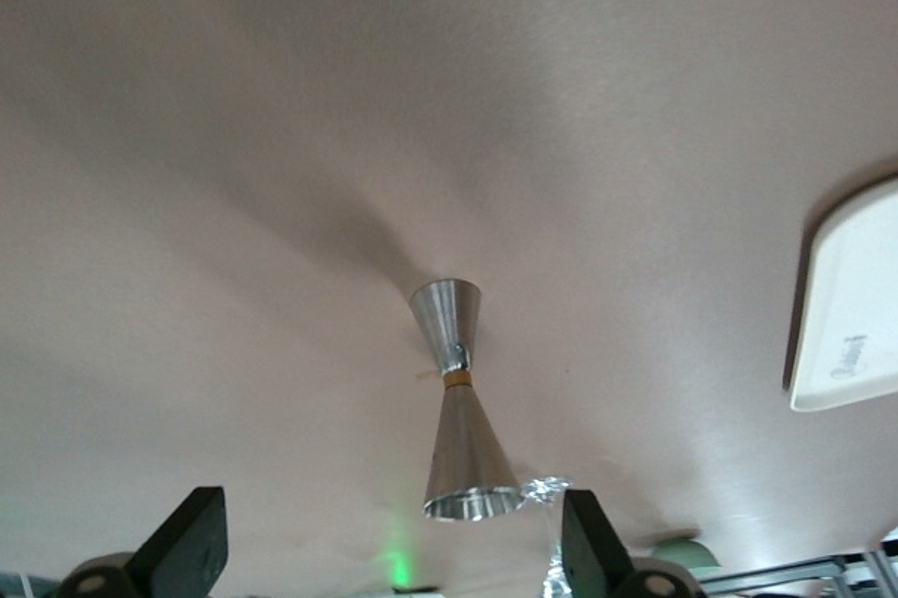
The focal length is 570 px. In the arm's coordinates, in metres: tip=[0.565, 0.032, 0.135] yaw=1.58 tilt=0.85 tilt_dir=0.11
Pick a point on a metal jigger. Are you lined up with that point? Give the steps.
Metal jigger: pixel (455, 405)
Spot straight below the gripper: (363, 191)
Gap right in the picture ≈ 0.032 m
Gap up in the picture ≈ -0.083 m
Picture right, in the arm's axes = (cos(yaw), sin(yaw)) = (cos(1.58), sin(1.58)) = (-0.009, 1.000)
Picture up, in the arm's axes = (-sin(yaw), cos(yaw)) = (-1.000, -0.009)
Move = gap right * picture right + gap up * picture up = 0.032 * (-0.009, 1.000) + (-0.083) * (-1.000, -0.009) = (0.083, 0.033) m
Target = tip + move = (0.565, 0.032) + (0.083, 0.033) = (0.648, 0.065) m
Distance to move = sqrt(0.083^2 + 0.033^2) = 0.089 m
Lined up (within 0.02 m)? 0.089 >= 0.02, so no
